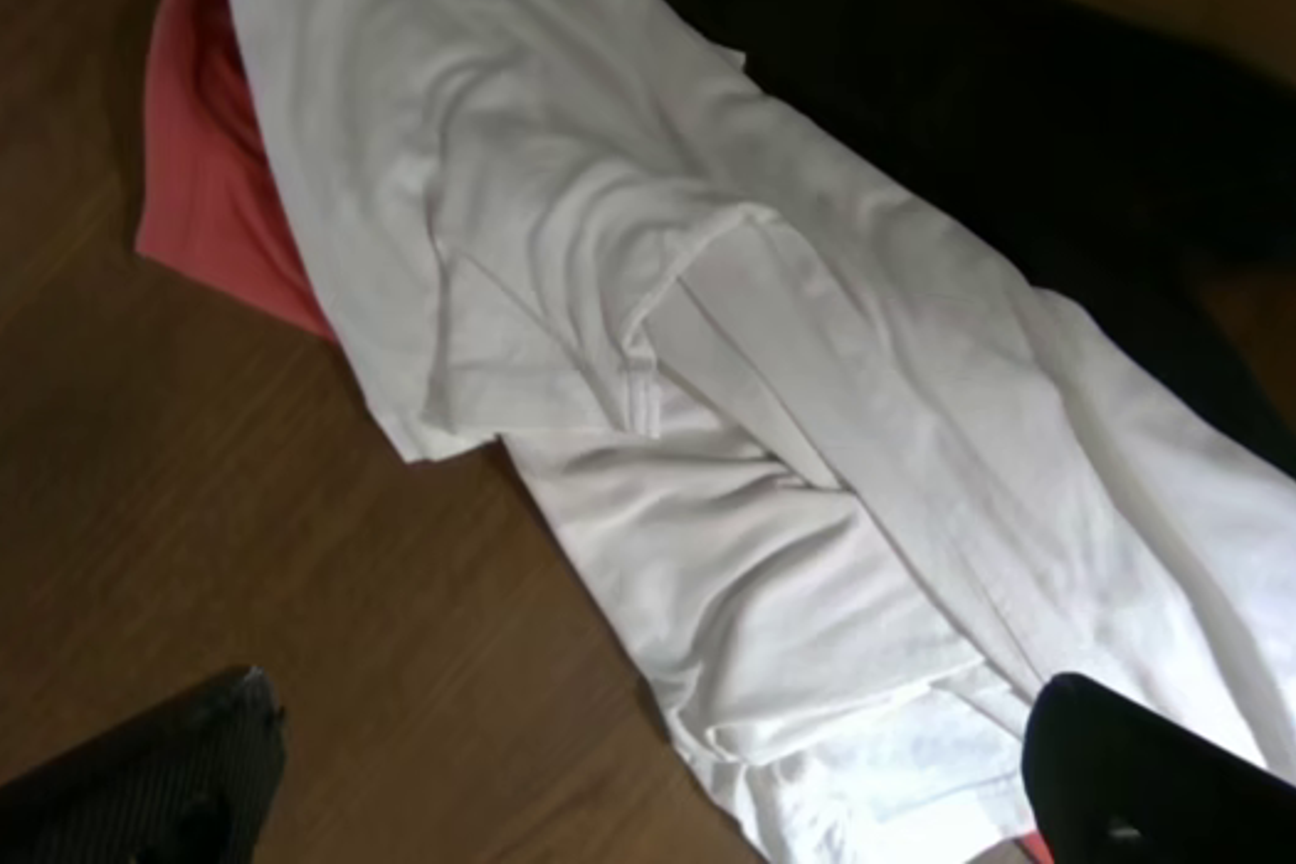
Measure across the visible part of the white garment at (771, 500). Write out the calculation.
Actual size ≈ 20.0 cm
Opposite edges: (640, 668), (974, 240)
Apparent size = √((974 - 640)² + (668 - 240)²) = 543 px
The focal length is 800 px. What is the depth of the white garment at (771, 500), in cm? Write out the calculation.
Depth = focal length × actual size / apparent size = 800 × 20.0 / 543 = 29.5 cm
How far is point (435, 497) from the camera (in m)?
0.30
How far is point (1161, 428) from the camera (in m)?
0.29
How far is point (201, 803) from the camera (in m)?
0.08
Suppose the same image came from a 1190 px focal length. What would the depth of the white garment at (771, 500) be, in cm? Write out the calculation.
Depth = focal length × actual size / apparent size = 1190 × 20.0 / 543 = 43.8 cm
